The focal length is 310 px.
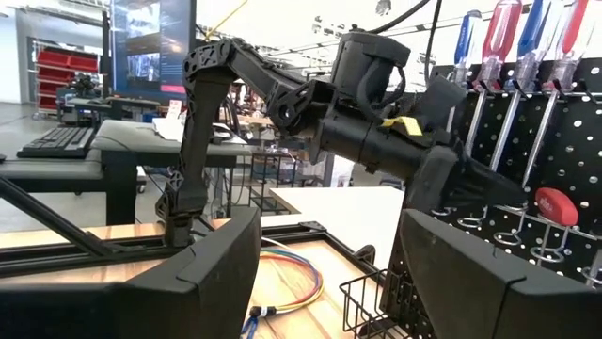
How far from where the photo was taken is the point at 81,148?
919 millimetres

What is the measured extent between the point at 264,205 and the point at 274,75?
2813 millimetres

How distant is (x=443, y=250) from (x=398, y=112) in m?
0.244

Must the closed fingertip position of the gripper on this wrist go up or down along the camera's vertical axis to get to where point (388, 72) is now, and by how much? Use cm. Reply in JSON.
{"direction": "up", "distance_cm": 12.0}

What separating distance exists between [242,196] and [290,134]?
2.747 m

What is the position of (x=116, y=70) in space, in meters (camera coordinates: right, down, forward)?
(-0.765, -0.407, 1.214)

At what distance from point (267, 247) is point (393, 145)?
0.498 meters

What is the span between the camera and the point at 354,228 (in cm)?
95.4

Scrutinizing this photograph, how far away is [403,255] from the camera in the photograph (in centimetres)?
48.1

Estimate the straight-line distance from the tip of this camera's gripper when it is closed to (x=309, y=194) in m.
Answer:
1.176

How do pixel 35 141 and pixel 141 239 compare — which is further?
pixel 35 141

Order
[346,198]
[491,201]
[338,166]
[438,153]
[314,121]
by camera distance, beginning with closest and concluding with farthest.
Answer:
1. [438,153]
2. [491,201]
3. [314,121]
4. [346,198]
5. [338,166]

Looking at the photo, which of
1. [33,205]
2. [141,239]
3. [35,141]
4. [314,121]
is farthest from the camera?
[35,141]

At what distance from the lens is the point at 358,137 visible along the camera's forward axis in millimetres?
317

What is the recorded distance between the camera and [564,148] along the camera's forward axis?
310mm

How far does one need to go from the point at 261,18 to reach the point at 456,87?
16.523ft

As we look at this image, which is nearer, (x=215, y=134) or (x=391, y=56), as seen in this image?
(x=391, y=56)

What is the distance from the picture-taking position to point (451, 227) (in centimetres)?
8.7

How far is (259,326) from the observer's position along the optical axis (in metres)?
0.475

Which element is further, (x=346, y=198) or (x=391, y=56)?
(x=346, y=198)

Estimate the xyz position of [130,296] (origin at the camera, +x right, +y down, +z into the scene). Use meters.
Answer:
(-0.023, 0.016, 0.039)

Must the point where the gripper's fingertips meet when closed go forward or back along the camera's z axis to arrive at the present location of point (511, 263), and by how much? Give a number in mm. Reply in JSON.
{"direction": "back", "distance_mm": 43}

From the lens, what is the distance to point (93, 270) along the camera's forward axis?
54.8cm

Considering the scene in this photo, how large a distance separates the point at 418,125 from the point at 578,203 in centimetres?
17.8

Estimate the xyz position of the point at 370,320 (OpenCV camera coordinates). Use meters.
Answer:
(0.103, 0.239, 0.483)

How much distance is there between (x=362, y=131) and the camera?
317mm

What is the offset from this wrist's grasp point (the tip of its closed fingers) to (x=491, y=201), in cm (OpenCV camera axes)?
(16.7, 1.0, 17.9)
